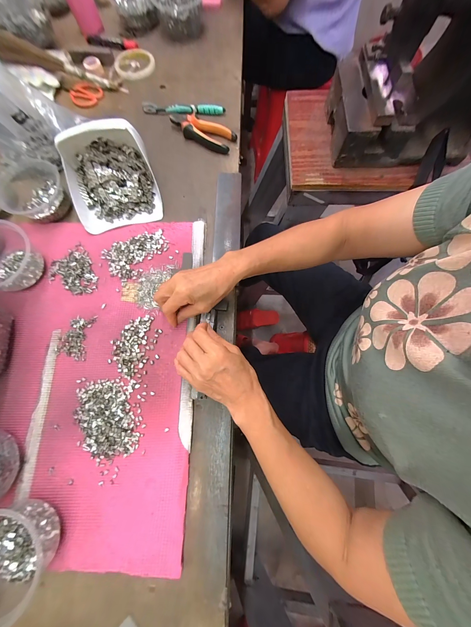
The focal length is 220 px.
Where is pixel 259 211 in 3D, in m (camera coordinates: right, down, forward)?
(0.107, -0.444, 0.976)

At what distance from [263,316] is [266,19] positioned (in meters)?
1.002

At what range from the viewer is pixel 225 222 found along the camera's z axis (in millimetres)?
429

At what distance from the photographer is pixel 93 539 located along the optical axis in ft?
0.972

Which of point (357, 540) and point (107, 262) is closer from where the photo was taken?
point (357, 540)

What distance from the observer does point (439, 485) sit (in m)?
0.183

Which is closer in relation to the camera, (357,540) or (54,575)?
(357,540)

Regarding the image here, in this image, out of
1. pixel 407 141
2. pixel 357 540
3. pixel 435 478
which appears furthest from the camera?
pixel 407 141

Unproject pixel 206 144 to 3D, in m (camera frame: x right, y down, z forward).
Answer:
(-0.061, -0.358, 0.471)

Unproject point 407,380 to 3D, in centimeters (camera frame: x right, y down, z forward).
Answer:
(17.9, 7.0, 23.3)

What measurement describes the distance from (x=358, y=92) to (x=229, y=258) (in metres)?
0.477

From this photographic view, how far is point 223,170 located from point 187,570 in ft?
2.163

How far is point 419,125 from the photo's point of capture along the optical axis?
1.456 ft

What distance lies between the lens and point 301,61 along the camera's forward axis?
2.708 ft

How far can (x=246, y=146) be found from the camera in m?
1.415

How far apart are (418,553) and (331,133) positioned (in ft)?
2.387

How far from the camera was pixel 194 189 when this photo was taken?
1.512ft

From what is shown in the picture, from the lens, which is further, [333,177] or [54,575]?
[333,177]

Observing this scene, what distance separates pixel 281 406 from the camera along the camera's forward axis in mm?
507

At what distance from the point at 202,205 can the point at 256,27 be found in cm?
76.8

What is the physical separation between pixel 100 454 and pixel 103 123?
1.745ft

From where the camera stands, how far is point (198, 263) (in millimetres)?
399

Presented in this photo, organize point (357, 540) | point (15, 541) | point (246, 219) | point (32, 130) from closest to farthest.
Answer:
point (357, 540), point (15, 541), point (32, 130), point (246, 219)
